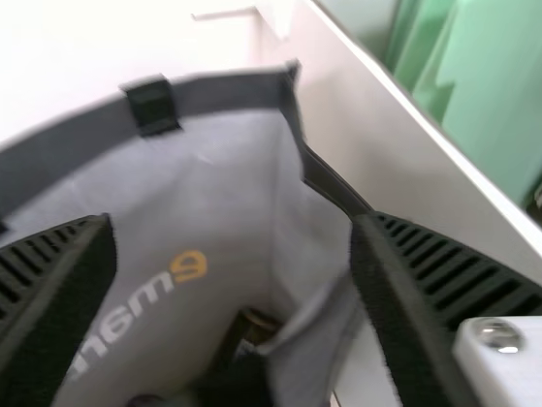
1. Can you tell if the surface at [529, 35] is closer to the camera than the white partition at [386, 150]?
No.
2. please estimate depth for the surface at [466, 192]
~0.207m.
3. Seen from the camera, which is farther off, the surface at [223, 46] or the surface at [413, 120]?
The surface at [223, 46].
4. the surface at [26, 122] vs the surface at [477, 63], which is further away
The surface at [477, 63].
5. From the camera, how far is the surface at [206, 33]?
~0.394m.
